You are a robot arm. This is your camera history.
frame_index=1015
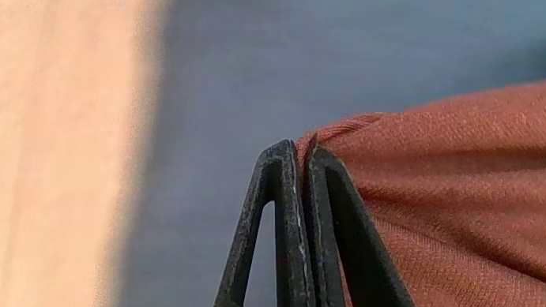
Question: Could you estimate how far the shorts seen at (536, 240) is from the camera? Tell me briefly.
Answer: Depth: 15.0 centimetres.

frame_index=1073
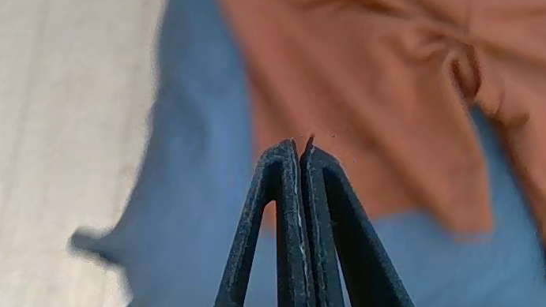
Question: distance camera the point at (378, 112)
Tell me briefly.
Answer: About 45.3 centimetres.

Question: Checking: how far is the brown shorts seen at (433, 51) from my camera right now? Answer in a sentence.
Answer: The depth is 48.3 centimetres.

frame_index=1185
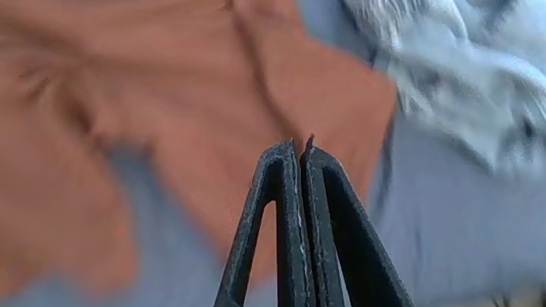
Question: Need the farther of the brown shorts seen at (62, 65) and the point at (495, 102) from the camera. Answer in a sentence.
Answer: I'd go with the point at (495, 102).

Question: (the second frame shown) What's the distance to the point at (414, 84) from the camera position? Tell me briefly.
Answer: Maybe 48.3 centimetres.

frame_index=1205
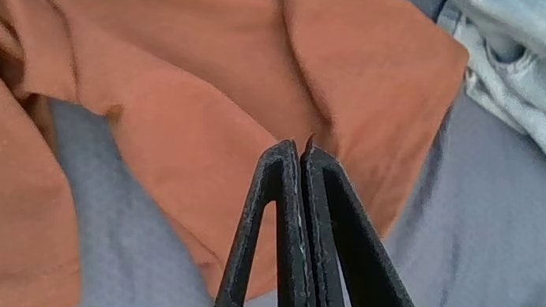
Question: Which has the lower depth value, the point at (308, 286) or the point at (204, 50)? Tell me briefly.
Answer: The point at (308, 286), I think.

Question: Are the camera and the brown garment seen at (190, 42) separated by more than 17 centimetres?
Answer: Yes

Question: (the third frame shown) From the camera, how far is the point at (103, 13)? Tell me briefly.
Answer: Roughly 45.8 centimetres.

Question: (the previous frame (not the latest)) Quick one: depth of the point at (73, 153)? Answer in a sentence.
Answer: It's about 40.8 centimetres away.

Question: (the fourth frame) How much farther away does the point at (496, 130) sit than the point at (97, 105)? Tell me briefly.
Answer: Around 21.1 centimetres, I think.

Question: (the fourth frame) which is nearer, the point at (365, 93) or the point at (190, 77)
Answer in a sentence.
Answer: The point at (190, 77) is closest.

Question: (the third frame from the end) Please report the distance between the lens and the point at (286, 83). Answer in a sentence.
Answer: The camera is 45.3 centimetres from the point at (286, 83).

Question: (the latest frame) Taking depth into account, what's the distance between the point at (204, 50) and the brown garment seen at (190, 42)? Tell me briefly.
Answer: 1.1 centimetres or so.

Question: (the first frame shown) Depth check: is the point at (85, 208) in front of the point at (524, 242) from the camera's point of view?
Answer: No

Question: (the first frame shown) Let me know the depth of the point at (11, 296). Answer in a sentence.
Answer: The camera is 78.2 centimetres from the point at (11, 296).

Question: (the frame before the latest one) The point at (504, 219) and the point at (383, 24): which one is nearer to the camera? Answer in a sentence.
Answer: That's the point at (383, 24).

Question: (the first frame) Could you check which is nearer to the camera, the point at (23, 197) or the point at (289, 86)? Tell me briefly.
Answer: The point at (289, 86), it seems.

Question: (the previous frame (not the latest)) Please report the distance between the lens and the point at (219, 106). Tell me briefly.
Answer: Close to 49.5 centimetres.

